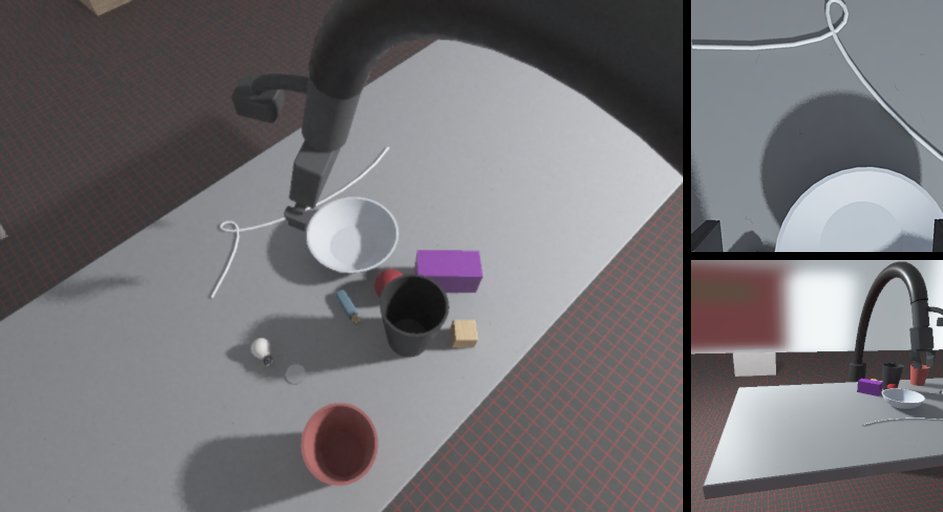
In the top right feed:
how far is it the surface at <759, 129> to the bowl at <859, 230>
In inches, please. 4.6 inches
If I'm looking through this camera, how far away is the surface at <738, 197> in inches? 9.7 inches
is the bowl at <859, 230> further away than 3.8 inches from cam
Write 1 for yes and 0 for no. 1
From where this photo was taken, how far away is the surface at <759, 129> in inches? 9.8 inches
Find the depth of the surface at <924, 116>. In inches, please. 9.6 inches
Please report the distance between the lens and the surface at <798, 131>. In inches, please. 9.7 inches
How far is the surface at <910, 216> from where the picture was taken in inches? 8.9 inches
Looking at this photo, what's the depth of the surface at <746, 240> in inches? 9.6 inches
